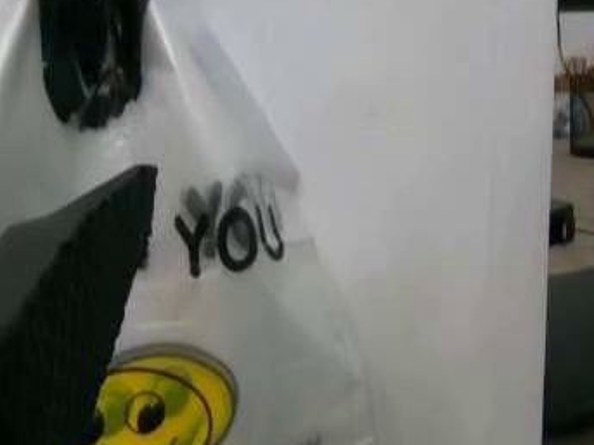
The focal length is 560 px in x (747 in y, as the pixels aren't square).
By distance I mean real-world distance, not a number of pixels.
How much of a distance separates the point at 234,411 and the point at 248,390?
13 millimetres

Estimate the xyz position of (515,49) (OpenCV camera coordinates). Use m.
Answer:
(0.225, -0.134, 0.564)

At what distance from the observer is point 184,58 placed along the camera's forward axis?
340mm

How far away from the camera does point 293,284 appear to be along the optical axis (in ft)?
1.225

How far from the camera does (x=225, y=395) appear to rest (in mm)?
357

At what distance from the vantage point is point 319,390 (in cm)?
38.8

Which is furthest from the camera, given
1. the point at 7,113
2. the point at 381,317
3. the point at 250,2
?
the point at 381,317

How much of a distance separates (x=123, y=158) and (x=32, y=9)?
0.078 metres

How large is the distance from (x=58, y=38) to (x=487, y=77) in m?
0.396

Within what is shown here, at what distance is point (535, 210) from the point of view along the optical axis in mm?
630

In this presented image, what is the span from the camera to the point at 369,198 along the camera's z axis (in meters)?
0.466

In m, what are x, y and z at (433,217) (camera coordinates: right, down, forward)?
(0.127, -0.004, 0.518)

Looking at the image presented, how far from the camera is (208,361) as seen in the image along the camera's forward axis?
13.89 inches

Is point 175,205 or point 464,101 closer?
point 175,205

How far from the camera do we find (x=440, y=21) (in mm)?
491

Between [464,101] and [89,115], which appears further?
[464,101]

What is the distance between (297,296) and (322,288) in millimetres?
31

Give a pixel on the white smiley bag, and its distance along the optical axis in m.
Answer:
(175, 336), 0.350 m
